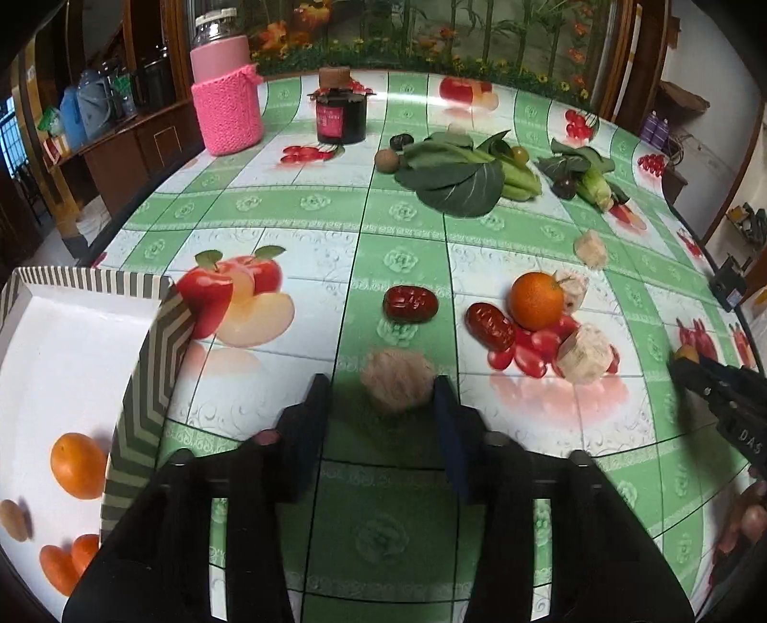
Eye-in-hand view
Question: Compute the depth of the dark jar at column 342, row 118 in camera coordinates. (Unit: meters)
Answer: 0.260

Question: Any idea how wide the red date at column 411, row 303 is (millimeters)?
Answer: 19

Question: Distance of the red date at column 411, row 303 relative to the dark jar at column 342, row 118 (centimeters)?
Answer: 24.0

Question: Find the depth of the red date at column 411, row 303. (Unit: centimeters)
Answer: 14.0

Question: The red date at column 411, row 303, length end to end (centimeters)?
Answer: 2.8

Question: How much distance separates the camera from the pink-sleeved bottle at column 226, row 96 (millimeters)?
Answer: 220

